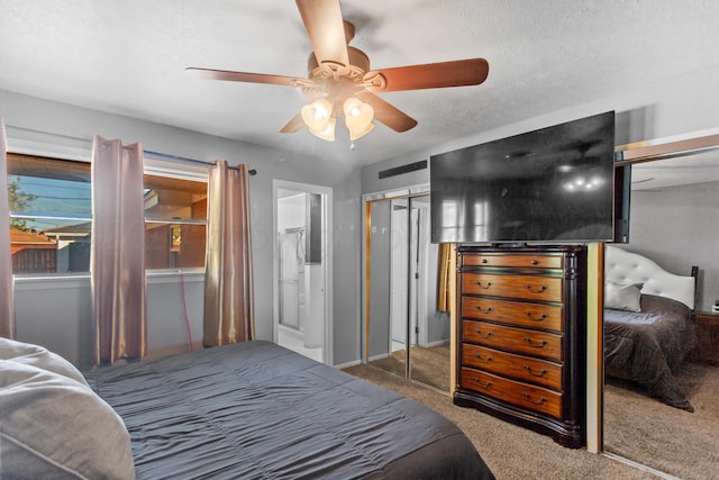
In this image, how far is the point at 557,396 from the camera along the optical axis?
239cm

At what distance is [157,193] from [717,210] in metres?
3.93

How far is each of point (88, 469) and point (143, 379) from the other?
1.25 meters

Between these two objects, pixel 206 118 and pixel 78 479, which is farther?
pixel 206 118

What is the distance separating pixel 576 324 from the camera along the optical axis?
2.34m

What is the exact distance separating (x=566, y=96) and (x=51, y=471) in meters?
3.03

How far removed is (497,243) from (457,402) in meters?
1.39

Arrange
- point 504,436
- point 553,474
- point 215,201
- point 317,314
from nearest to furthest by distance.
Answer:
point 553,474
point 504,436
point 215,201
point 317,314

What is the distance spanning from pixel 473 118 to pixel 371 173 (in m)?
1.54

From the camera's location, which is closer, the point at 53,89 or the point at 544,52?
the point at 544,52

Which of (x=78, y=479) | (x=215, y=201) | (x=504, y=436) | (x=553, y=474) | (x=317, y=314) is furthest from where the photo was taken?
(x=317, y=314)

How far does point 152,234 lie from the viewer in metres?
2.96

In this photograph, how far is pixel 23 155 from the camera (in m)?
2.49

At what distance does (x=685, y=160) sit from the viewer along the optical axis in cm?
211

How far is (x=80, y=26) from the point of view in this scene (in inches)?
64.7

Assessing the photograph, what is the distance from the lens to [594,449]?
2.29m

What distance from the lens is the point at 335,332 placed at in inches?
156

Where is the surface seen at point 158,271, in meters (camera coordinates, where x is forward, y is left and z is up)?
(2.96, 1.69, -0.27)

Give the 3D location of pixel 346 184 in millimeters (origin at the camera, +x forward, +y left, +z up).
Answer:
(4082, 150, 639)

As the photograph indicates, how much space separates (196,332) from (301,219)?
1752 mm

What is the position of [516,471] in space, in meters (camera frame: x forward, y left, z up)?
(2.09, -0.93, -1.38)

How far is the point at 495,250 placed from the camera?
275 cm

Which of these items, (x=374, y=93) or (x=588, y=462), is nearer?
(x=374, y=93)
